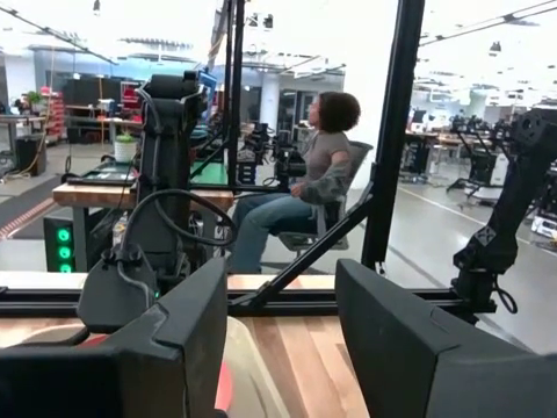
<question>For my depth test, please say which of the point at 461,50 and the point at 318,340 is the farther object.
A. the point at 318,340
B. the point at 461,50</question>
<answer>B</answer>
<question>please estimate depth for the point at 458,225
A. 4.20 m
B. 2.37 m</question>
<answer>A</answer>
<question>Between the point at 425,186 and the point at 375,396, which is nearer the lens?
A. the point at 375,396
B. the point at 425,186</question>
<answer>A</answer>
